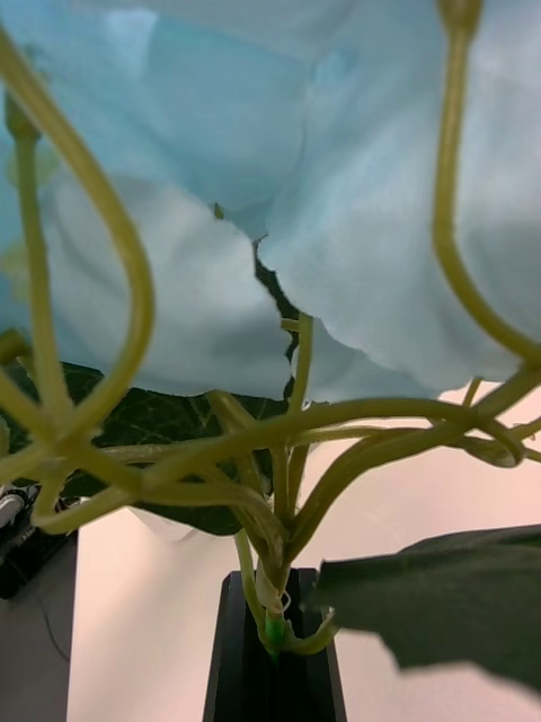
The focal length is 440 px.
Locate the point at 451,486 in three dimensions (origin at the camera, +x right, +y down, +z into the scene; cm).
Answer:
(18.0, 11.9, 42.4)

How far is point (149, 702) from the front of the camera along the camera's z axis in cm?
46.2

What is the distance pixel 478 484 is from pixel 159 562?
16.76 inches

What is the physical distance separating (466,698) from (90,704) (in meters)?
0.426

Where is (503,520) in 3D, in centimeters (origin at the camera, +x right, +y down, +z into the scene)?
(20.4, 13.5, 37.6)

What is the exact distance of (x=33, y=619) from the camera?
2.000 m

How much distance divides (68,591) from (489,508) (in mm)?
2138

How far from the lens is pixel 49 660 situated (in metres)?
1.761

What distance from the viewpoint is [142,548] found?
0.646 m

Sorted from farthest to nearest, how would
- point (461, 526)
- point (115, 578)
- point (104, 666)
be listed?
point (115, 578)
point (104, 666)
point (461, 526)

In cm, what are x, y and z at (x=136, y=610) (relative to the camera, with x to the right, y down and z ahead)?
(-16.5, 32.0, 56.6)

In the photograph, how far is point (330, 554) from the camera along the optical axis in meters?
0.454

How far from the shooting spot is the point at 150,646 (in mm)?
512

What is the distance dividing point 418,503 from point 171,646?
1.046 ft

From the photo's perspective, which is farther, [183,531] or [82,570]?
[82,570]

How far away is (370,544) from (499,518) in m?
0.122

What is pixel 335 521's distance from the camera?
0.477 metres

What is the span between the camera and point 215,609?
492mm

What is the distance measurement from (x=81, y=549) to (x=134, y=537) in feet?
0.454

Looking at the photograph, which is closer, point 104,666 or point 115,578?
point 104,666

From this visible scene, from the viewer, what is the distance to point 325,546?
463 millimetres

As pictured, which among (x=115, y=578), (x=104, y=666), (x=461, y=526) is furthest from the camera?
(x=115, y=578)
